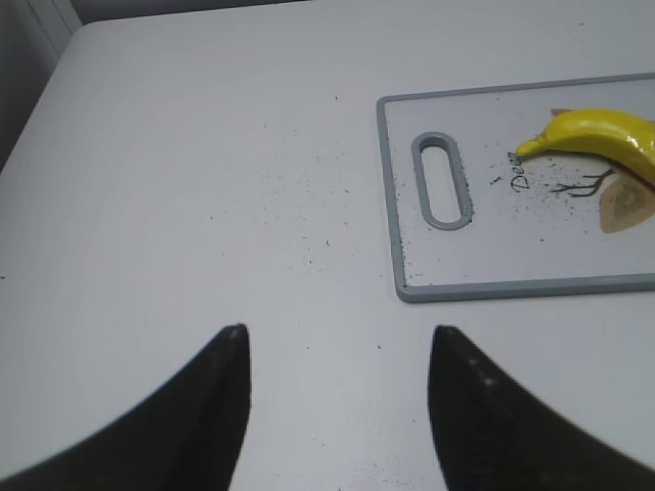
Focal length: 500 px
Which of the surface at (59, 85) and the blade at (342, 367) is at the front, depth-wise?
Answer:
I can't spot any blade.
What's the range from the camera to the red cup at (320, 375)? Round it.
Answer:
I can't tell, because I don't see any red cup.
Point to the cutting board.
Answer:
(393, 205)
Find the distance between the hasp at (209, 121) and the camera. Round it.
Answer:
I don't see any hasp in this image.
